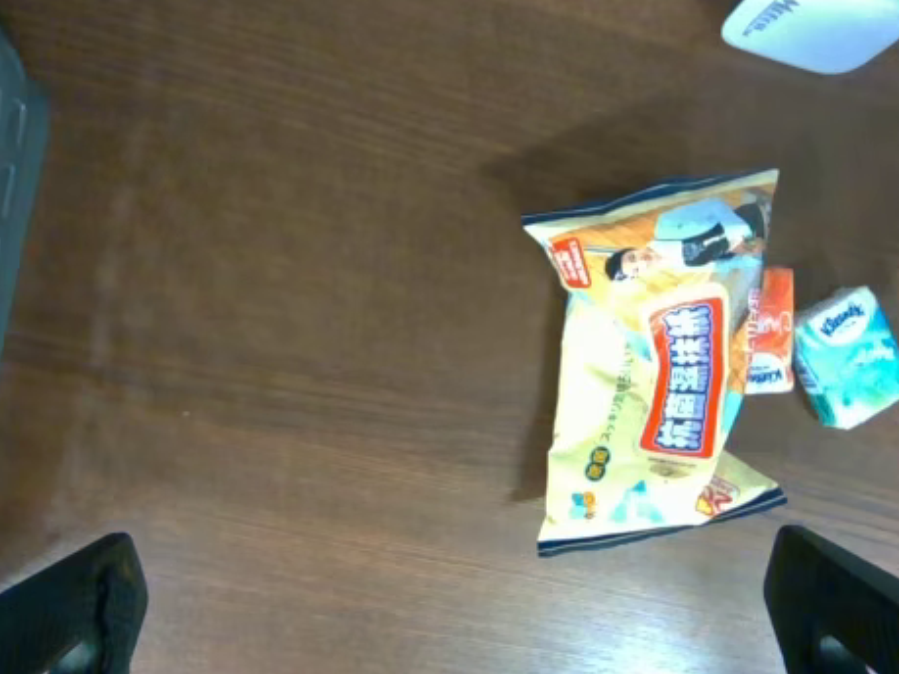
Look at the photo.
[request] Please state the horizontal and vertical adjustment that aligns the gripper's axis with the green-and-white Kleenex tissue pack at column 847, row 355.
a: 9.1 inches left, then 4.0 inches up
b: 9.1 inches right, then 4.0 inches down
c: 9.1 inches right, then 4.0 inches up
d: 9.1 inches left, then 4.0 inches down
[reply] b: 9.1 inches right, then 4.0 inches down
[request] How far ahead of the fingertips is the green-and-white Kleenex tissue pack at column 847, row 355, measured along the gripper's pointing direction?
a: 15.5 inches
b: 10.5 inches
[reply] b: 10.5 inches
